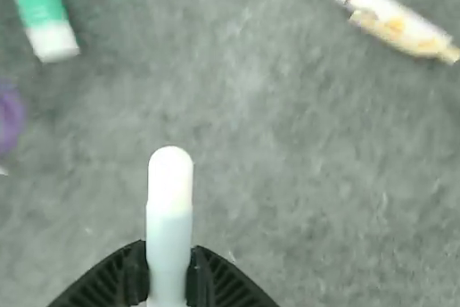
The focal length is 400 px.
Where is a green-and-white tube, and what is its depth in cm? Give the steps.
Pixel: (41, 12)
Edge pixels: (22, 22), (64, 8)
Span in the image = sqrt((64 - 22)^2 + (22 - 8)^2) = 44 px
Physical span: about 2.0 cm
Distance = focal length * physical span / span in the image = 400 * 2.0 / 44 = 18.2 cm
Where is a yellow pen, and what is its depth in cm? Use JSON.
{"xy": [378, 14], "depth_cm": 19.3}
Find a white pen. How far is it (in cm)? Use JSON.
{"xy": [169, 208], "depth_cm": 11.5}
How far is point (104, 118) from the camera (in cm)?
21.6
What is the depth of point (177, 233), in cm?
11.9
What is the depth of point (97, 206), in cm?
23.3
